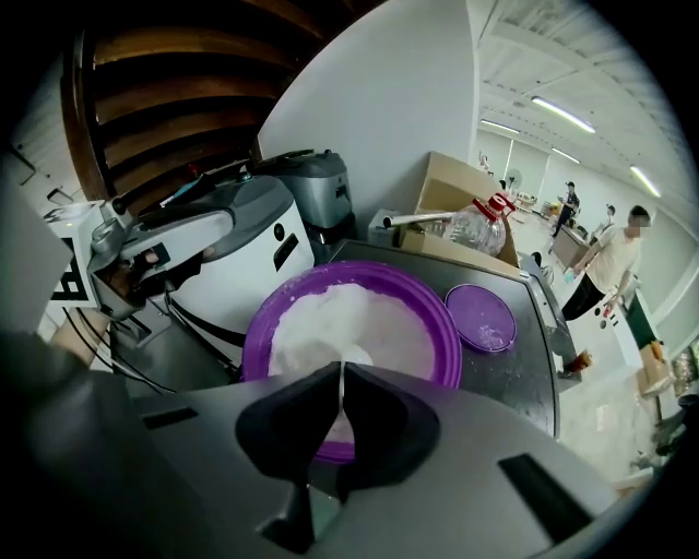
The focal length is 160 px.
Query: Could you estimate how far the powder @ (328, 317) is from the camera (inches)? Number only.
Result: 6.8
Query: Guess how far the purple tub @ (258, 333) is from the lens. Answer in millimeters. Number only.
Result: 132
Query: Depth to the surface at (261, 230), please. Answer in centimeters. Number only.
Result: 39.0
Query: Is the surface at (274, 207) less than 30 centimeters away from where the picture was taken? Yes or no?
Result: No
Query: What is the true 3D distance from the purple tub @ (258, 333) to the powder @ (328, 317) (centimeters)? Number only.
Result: 7.1
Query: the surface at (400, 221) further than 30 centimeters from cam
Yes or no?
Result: Yes
